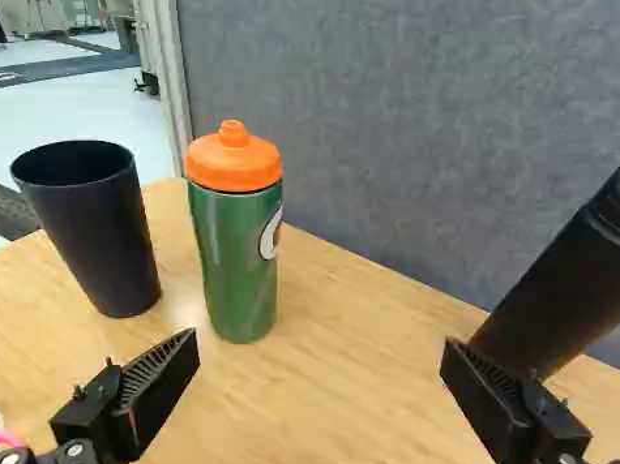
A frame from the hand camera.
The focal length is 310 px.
1. Tell me the distance between the spot at pixel (402, 425) and the green bottle @ (236, 261).
224 mm
2. The counter @ (338, 443) is how far from the camera?
260 mm
3. Please identify which of the black cup @ (97, 228) and the black bottle @ (589, 282) is nearest the camera.
the black bottle
4. I'd like the distance from the camera to the green bottle @ (236, 261).
263 mm
5. i need the depth for the spot at pixel (180, 314)
359 mm
6. How far is the black cup @ (97, 228) away from the spot at pixel (597, 121)?
475 mm
